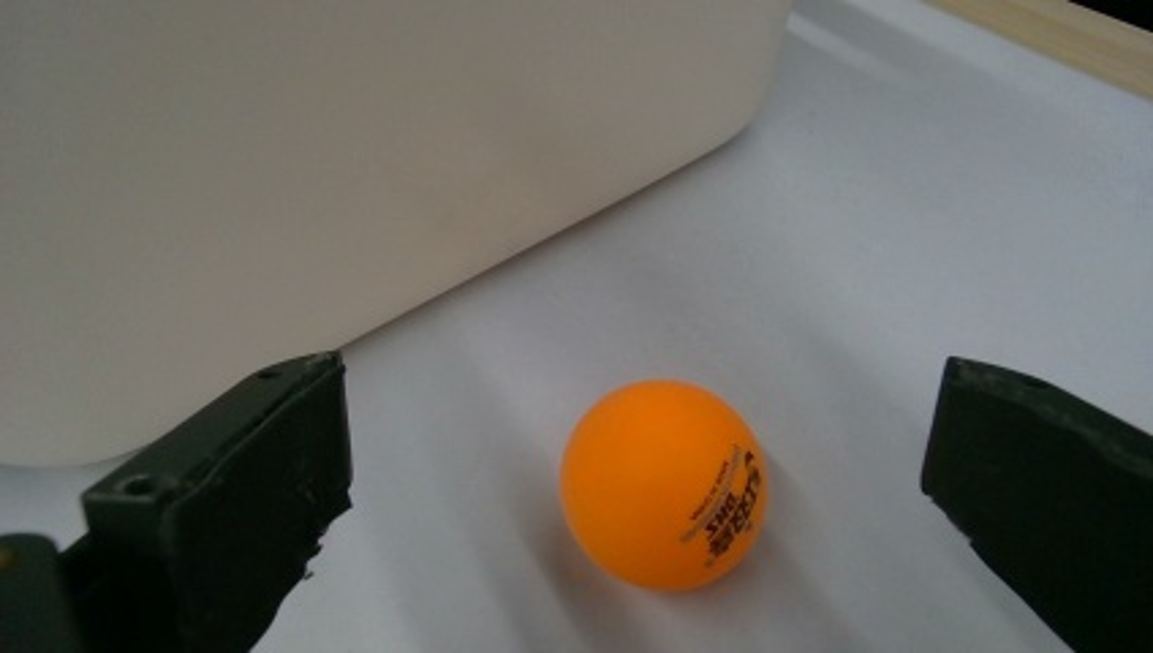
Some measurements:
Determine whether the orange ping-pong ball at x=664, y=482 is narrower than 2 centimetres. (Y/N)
N

